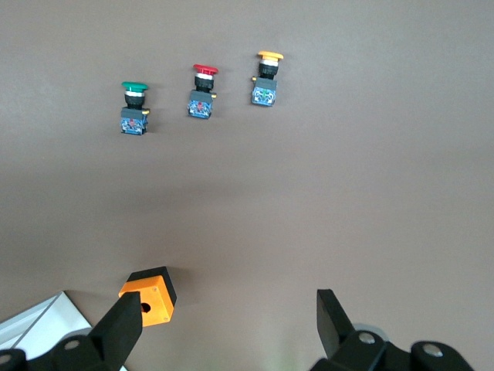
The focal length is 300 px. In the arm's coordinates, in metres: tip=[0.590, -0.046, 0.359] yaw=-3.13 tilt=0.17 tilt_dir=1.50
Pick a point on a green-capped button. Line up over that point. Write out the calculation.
Green-capped button: pixel (133, 86)
Going straight down, the gripper lands at: (242, 162)
Gap right in the image ≈ -0.161 m
Gap up in the image ≈ 0.125 m
Image right, in the arm's axes = (cos(yaw), sin(yaw)) = (cos(-3.13), sin(-3.13)) = (-1.000, -0.012)
Image up, in the arm's axes = (-sin(yaw), cos(yaw)) = (0.012, -1.000)
Move = gap right × image right + gap up × image up = -0.161 × (-1.000, -0.012) + 0.125 × (0.012, -1.000) = (0.163, -0.123) m
New position = tip + move = (0.590, -0.046) + (0.163, -0.123) = (0.753, -0.169) m
Length of the move = √(0.163² + (-0.123)²) = 0.204 m
Already lined up (within 0.02 m)? 0.204 ≥ 0.02, so no
